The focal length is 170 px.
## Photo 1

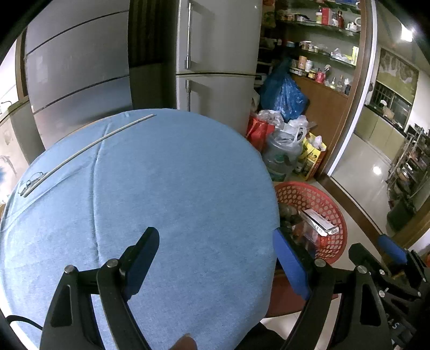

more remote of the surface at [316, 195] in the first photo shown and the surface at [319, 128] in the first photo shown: the surface at [319, 128] in the first photo shown
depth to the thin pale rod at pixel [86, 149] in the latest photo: 39.9 cm
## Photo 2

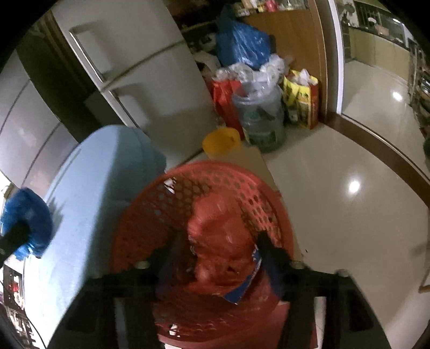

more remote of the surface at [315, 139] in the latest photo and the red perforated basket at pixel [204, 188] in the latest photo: the surface at [315, 139] in the latest photo
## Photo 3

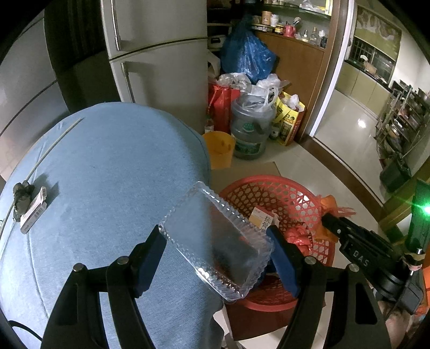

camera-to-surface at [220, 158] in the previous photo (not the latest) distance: 41.1 cm
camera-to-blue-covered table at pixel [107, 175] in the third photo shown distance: 24.5 cm
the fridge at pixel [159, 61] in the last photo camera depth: 58.9 cm
